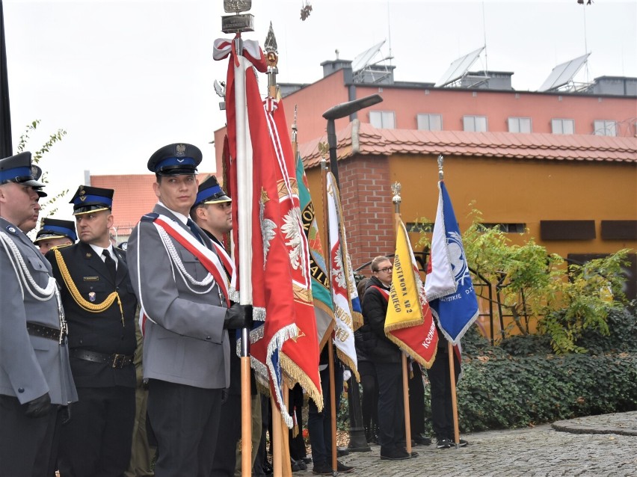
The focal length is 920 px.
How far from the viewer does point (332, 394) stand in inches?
329

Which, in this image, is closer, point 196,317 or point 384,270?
point 196,317

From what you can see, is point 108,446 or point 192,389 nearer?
point 192,389

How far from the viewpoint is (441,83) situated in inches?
1423

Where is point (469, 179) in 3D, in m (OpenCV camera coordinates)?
(2.62, -1.02, 15.96)

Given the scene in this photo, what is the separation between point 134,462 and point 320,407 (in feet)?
10.8

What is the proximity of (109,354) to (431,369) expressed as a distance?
541 cm

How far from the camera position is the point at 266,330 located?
14.8 ft

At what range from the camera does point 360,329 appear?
9.64m

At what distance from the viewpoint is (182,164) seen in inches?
189

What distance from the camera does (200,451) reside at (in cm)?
444

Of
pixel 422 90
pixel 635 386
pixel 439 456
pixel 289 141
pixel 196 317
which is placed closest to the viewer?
pixel 196 317

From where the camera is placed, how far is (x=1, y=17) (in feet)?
19.8

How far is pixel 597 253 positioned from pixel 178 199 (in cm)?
1330

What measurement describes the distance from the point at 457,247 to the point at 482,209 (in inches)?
227

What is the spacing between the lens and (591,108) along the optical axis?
3631 centimetres

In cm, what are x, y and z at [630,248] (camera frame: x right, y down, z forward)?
(573, 19, 1686)

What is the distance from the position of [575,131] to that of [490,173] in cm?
2074

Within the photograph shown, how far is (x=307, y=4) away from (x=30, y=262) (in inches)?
121

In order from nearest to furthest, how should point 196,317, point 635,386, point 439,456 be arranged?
point 196,317 → point 439,456 → point 635,386

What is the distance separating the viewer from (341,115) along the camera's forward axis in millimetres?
9930

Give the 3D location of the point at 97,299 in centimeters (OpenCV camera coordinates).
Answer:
(-131, 36, 545)

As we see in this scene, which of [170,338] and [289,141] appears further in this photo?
[289,141]
